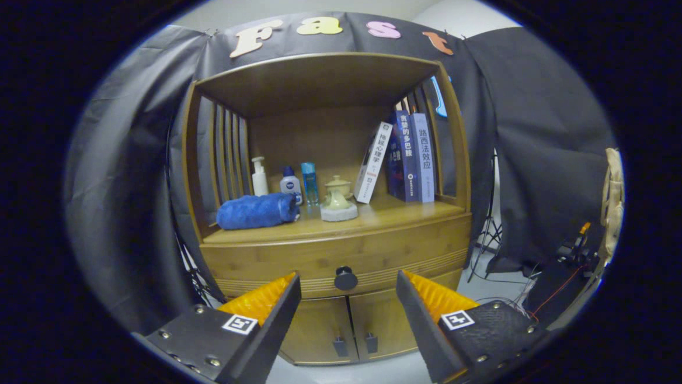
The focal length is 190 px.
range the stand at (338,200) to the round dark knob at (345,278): 6.8 in
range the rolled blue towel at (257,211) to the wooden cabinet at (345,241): 7.2 in
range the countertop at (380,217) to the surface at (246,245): 10.0 in
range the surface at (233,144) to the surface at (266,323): 21.8 in
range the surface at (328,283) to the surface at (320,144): 19.7 in
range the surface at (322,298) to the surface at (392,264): 6.0 in
